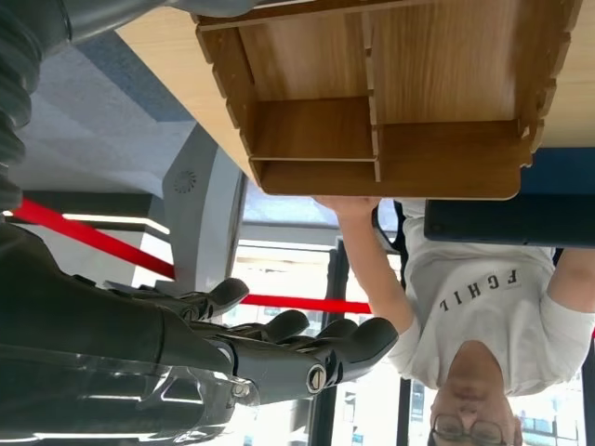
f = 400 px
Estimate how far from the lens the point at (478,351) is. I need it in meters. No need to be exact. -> 0.80 m
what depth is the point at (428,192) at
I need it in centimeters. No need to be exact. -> 27 cm
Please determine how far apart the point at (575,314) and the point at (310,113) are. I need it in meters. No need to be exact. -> 0.66 m
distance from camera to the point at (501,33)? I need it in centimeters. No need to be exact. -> 23 cm
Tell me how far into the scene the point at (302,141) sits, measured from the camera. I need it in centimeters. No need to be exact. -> 29 cm
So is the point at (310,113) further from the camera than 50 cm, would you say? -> no
